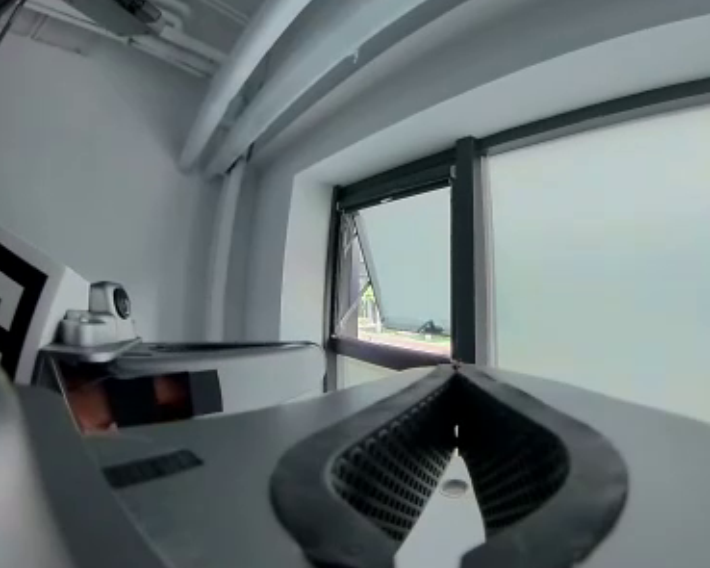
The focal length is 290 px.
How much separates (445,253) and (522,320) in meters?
0.439

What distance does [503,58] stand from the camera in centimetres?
53.0

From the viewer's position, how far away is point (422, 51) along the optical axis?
0.745 metres

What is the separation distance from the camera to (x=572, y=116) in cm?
59.9

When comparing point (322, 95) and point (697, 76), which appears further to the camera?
point (322, 95)

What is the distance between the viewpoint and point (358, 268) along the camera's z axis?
5.359ft

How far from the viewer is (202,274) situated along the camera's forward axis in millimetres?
2133

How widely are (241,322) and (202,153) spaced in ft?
3.890

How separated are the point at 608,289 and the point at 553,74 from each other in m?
0.622

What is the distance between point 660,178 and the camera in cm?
45.3

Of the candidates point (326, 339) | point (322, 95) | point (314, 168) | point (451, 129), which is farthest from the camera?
point (326, 339)

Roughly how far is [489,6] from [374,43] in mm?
399

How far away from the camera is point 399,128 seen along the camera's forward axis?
35.05 inches

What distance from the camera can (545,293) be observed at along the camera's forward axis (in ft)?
2.522

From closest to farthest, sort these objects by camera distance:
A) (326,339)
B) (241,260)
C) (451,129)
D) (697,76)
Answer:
1. (697,76)
2. (451,129)
3. (326,339)
4. (241,260)

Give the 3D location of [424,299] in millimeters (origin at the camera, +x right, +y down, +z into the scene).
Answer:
(305, 75, 1306)

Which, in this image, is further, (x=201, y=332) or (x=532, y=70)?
(x=201, y=332)

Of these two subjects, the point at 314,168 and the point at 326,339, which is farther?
the point at 326,339

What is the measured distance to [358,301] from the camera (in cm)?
165.3

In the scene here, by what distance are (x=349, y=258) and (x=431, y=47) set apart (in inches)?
44.00

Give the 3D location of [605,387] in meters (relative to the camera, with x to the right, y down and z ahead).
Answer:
(0.670, 0.343, 0.630)

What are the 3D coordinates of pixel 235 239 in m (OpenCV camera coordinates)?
(-0.807, -0.271, 2.003)

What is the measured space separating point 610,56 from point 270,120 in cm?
132.0
